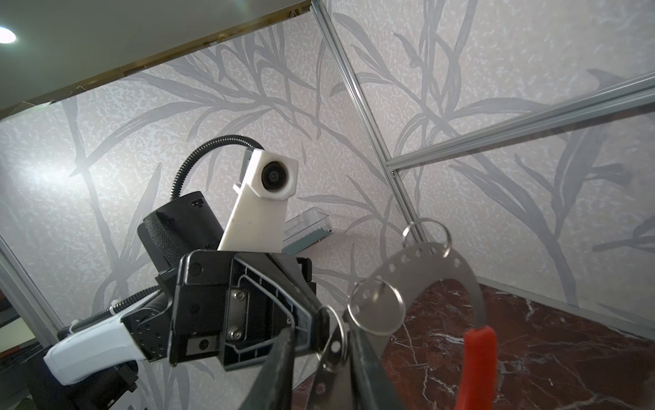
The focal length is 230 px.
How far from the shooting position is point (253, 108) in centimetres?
71.2

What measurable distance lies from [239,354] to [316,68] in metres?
0.82

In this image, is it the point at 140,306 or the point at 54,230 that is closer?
the point at 140,306

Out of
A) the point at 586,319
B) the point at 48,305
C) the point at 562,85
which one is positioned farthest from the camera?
the point at 48,305

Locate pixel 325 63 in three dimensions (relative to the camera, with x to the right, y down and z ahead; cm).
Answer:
(2.2, -45.3, 77.6)

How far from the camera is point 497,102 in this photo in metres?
0.46

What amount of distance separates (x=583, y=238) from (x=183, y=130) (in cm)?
95.2

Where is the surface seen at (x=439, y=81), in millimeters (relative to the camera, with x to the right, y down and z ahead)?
(282, -274, 537)

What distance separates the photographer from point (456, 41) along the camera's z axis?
18.51 inches

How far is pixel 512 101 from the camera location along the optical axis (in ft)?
1.42

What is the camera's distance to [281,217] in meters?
0.19

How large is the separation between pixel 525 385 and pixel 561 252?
26.1 centimetres

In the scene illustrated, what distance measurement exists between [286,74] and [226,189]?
0.39 m

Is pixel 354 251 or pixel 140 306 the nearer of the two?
pixel 140 306

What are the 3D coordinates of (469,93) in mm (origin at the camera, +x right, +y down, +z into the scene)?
(324, -227, 495)

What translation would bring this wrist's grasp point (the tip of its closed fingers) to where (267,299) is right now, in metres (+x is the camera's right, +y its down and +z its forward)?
(-0.032, 0.006, 0.056)

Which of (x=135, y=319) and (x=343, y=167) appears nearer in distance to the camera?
(x=135, y=319)

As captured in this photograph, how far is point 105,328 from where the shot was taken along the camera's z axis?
9.88 inches

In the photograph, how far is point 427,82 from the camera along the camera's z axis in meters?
0.56

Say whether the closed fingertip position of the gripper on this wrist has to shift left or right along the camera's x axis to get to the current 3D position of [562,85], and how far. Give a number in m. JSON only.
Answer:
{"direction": "right", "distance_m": 0.390}

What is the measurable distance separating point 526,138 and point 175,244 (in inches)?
23.46

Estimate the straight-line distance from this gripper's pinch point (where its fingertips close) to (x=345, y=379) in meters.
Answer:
0.02

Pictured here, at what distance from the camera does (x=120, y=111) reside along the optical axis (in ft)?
2.02

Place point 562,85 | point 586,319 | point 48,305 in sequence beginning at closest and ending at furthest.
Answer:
point 562,85 → point 586,319 → point 48,305

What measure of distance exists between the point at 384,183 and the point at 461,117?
0.34m

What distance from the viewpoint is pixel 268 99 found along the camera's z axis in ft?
2.38

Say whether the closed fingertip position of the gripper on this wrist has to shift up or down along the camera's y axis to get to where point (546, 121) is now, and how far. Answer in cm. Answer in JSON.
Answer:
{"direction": "up", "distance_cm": 18.3}
